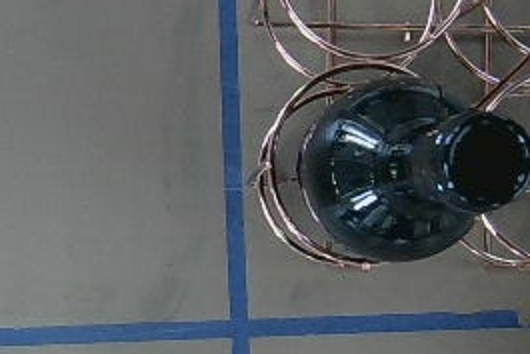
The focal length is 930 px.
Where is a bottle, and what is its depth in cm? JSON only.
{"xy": [401, 165], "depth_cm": 31.1}
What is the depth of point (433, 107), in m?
0.34
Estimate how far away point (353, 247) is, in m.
0.36
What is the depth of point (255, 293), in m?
0.51
